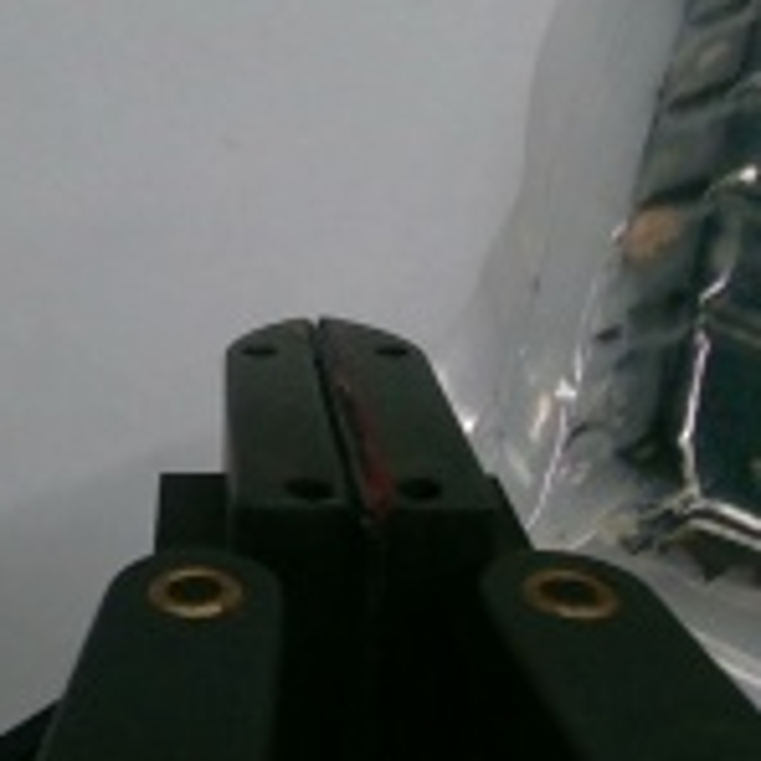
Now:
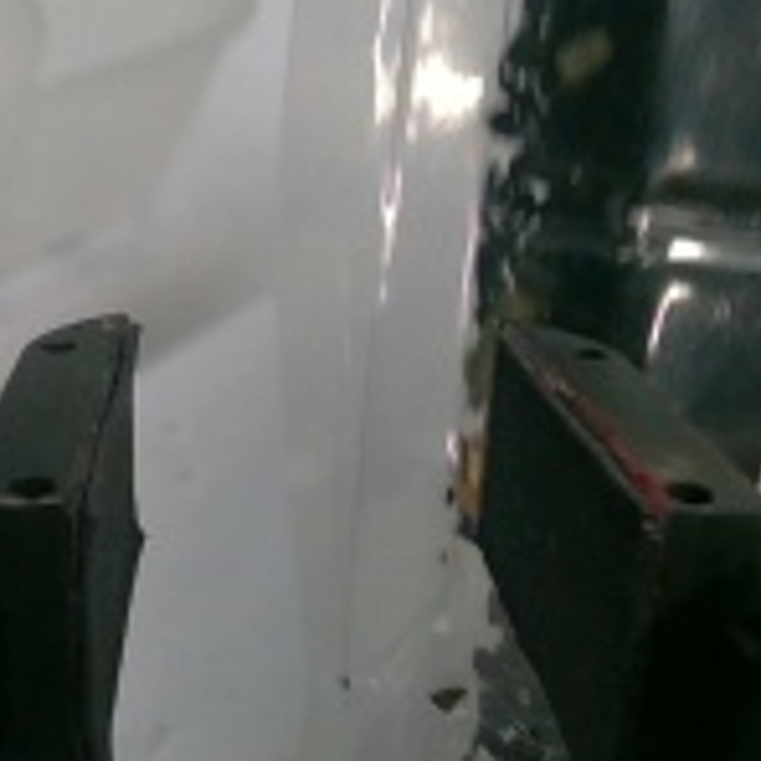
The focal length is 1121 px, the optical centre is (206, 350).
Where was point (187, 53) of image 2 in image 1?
out of view
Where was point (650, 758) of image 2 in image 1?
on the gripper
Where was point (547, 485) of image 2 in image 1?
on the gripper
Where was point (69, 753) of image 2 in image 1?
on the gripper
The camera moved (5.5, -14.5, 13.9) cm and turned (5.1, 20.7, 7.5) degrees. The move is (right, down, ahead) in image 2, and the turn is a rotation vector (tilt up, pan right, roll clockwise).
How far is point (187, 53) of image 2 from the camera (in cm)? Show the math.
Match in image 1: out of view, so can't triangulate
Estimated depth ~ 20.0 cm
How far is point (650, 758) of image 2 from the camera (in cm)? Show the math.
Match in image 1: it moves with the camera, so can't triangulate
Estimated depth ~ 7.5 cm
